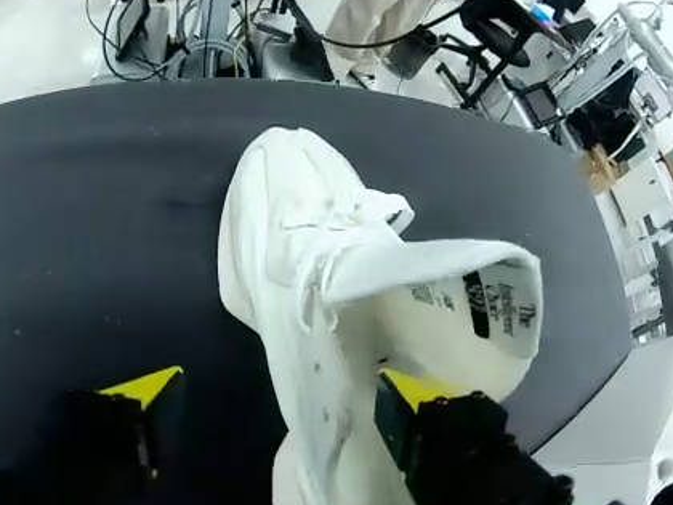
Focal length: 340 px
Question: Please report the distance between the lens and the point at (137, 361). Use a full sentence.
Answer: In this image, the depth of the point at (137, 361) is roughly 17cm.

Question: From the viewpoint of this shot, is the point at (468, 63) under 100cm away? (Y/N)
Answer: N

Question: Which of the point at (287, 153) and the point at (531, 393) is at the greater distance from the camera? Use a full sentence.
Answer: In terms of distance to the camera, between the point at (287, 153) and the point at (531, 393) the larger belongs to the point at (531, 393).

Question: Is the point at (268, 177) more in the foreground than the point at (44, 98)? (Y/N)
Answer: Y

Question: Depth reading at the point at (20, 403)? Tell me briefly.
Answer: The point at (20, 403) lies at roughly 13cm from the camera.

